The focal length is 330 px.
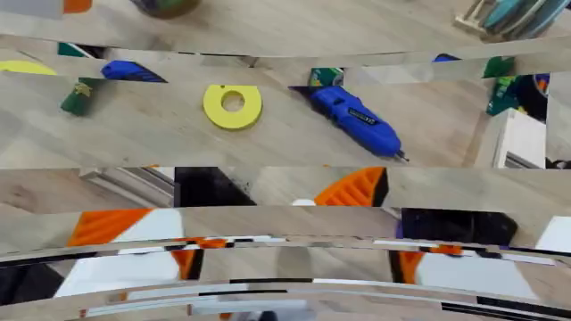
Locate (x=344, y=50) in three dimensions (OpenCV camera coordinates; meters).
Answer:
(0.095, -0.178, 0.554)

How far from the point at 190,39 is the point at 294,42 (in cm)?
18.5

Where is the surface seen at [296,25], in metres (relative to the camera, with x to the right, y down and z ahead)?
(0.013, -0.228, 0.572)

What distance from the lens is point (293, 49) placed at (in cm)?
56.0

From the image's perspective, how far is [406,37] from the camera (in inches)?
21.75

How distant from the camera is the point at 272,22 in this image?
1.893 feet

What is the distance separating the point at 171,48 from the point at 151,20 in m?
0.076

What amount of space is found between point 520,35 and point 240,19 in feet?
1.490

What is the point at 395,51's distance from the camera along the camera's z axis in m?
0.547

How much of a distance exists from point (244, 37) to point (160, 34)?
153mm

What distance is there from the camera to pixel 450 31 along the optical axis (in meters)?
0.551

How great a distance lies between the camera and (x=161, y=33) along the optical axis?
58.5cm

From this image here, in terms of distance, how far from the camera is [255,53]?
1.848 feet

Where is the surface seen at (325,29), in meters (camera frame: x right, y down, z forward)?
(0.063, -0.218, 0.567)

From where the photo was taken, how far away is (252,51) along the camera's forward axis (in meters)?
0.565

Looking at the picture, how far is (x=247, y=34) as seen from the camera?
574 millimetres
